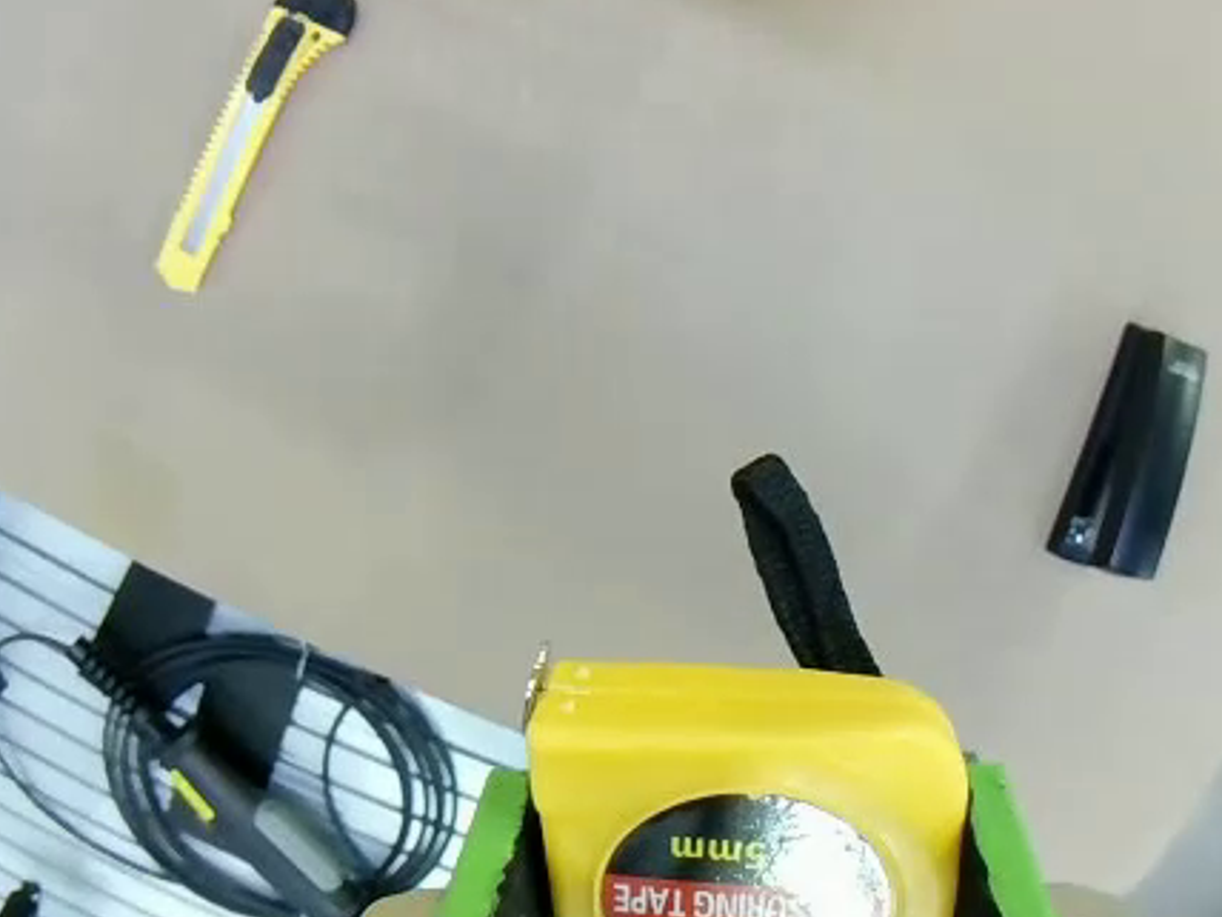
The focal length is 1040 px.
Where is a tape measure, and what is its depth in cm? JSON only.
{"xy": [752, 827], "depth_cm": 12.0}
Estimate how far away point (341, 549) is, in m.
0.445
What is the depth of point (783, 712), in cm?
12.2
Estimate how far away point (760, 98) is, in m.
0.423
